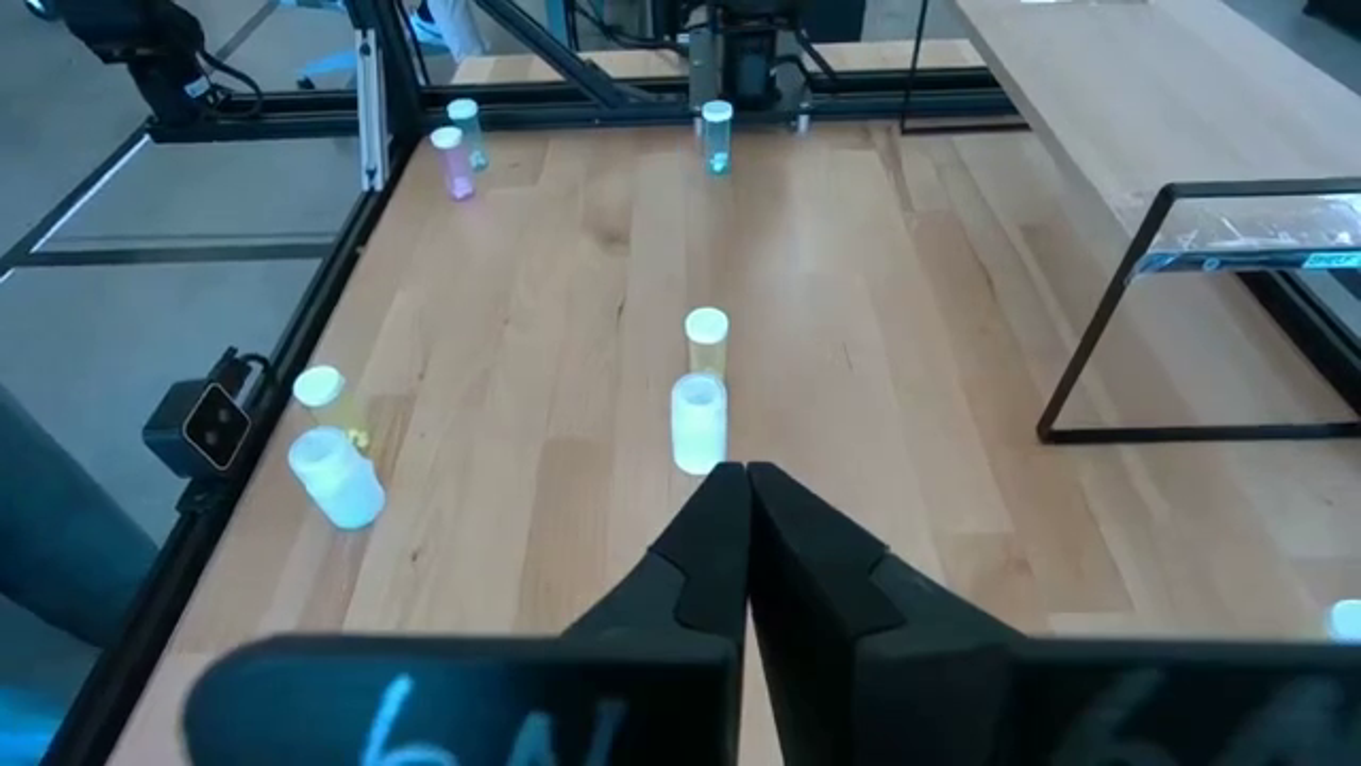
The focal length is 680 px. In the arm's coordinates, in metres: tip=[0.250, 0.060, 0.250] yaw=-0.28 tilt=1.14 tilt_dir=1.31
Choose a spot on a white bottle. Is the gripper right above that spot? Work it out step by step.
White bottle: pixel (332, 469)
Going straight down, the gripper lands: below the image
Offset right in the image ~ -0.213 m
Offset up in the image ~ 0.161 m
Image right, in the arm's axes = (cos(yaw), sin(yaw)) = (cos(-0.28), sin(-0.28)) = (0.961, -0.276)
Image up, in the arm's axes = (-sin(yaw), cos(yaw)) = (0.276, 0.961)
Move = offset right * image right + offset up * image up = -0.213 * (0.961, -0.276) + 0.161 * (0.276, 0.961) = (-0.160, 0.214) m
Target = tip + move = (0.250, 0.060) + (-0.160, 0.214) = (0.090, 0.274) m
Distance to move = sqrt((-0.160)**2 + 0.214**2) = 0.267 m
Lined up (within 0.02 m)? 0.267 >= 0.02, so no
